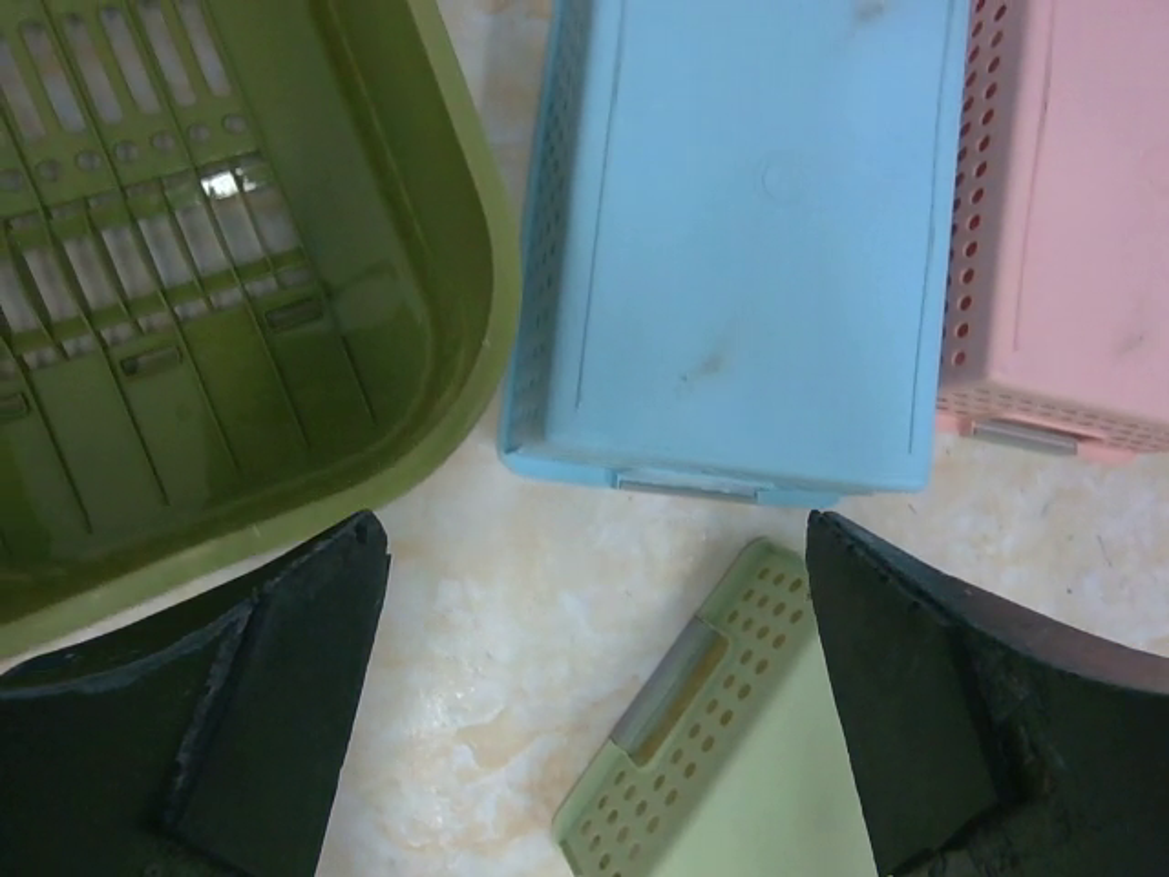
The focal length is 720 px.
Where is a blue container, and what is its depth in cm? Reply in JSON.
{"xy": [737, 236], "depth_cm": 31.6}
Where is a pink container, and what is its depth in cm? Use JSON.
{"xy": [1056, 302], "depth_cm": 36.0}
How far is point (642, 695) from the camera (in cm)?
38.8
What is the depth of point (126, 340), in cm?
32.0
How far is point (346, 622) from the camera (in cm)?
12.5
